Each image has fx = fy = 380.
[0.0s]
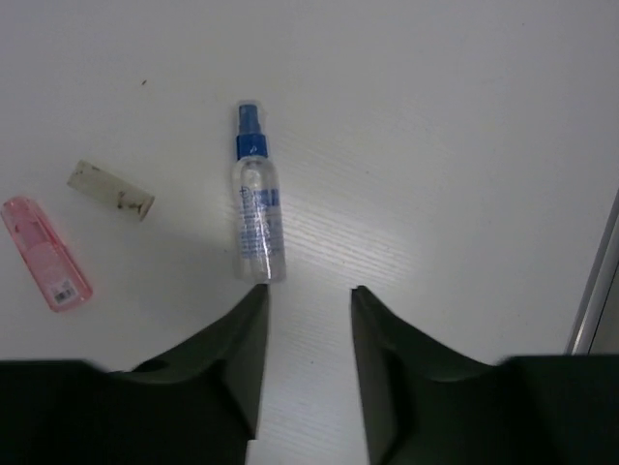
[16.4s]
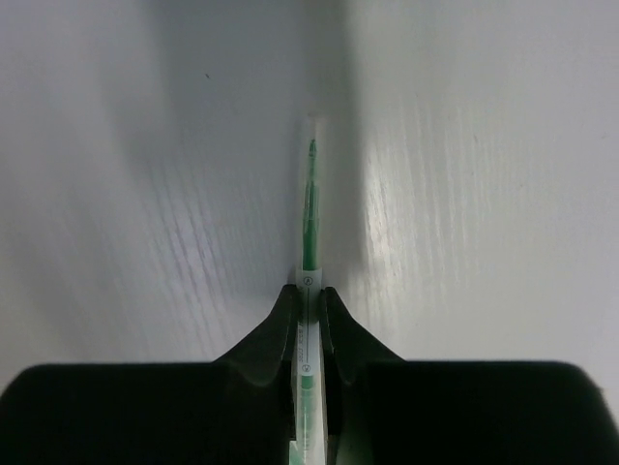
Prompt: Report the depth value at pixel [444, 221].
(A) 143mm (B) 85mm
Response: A

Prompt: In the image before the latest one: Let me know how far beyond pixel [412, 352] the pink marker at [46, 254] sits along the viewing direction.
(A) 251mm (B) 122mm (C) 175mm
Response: C

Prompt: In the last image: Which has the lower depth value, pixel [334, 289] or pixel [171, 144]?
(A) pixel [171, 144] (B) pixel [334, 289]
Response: A

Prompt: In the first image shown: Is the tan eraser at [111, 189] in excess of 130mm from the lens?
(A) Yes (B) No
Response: A

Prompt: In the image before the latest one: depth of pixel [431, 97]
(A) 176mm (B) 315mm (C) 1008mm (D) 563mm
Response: B

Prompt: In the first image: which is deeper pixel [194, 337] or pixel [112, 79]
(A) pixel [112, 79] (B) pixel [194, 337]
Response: A

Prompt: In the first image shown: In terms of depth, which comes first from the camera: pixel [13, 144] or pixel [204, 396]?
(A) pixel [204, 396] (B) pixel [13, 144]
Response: A

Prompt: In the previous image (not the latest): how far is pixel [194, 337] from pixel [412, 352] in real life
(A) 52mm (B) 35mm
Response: A

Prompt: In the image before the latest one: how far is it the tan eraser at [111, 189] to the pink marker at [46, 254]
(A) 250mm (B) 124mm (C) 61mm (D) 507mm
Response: C

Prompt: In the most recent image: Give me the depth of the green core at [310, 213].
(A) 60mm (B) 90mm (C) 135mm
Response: C

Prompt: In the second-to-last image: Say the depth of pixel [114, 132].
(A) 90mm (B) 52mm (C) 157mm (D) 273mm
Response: D

